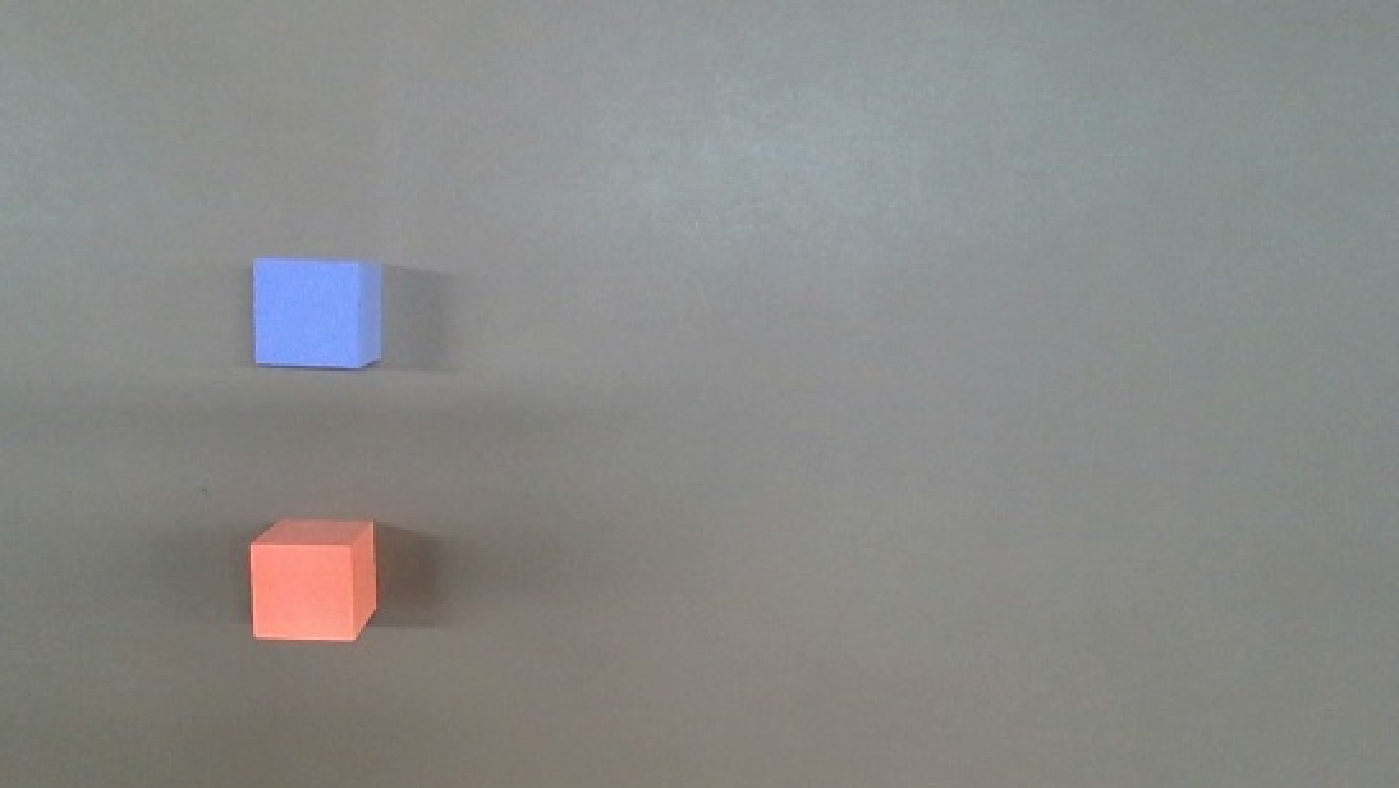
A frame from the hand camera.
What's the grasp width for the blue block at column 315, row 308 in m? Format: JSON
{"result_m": 0.071}
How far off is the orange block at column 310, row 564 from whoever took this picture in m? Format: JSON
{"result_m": 0.594}
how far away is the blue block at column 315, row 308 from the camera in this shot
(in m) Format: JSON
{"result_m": 0.559}
